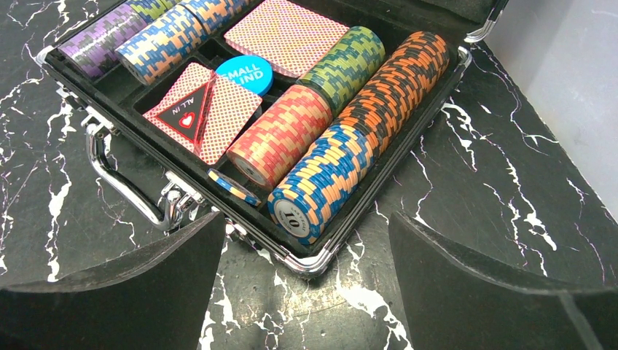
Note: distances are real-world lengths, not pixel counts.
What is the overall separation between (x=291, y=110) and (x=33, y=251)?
21.1 centimetres

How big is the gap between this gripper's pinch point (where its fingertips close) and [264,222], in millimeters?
42

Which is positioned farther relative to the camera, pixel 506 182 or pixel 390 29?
pixel 390 29

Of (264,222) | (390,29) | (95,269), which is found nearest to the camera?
(95,269)

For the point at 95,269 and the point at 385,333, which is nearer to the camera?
the point at 95,269

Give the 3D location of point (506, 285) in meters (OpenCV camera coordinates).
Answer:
(0.042, 0.023, 0.066)

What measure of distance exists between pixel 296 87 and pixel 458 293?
0.560ft

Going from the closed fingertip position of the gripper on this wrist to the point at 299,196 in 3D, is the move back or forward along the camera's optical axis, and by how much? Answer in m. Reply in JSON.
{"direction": "forward", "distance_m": 0.031}

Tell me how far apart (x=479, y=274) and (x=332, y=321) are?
13.4 cm

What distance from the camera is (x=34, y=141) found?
26.9cm

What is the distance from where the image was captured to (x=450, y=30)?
0.780 ft

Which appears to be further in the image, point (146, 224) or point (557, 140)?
point (557, 140)

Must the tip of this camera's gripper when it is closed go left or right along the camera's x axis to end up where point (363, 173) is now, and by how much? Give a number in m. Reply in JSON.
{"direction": "right", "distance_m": 0.036}

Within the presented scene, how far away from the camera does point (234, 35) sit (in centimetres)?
27.6

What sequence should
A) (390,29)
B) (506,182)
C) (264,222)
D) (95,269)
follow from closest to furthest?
(95,269)
(264,222)
(506,182)
(390,29)

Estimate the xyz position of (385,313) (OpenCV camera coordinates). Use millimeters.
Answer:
(46, 82, 192)

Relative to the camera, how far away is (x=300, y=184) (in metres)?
0.184

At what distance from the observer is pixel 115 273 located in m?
0.076

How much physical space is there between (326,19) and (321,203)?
0.182 m

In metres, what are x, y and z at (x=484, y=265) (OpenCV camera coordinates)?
(0.047, 0.024, 0.085)

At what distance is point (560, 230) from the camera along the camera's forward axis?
0.208 m

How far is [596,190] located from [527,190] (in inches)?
2.23

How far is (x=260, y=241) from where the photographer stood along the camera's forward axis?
0.584 ft

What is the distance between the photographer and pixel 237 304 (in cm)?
19.9

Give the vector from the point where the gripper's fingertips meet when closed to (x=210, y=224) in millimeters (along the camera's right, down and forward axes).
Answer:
(-39, -1, -21)

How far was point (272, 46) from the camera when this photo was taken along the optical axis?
10.48 inches

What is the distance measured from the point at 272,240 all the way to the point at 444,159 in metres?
0.146
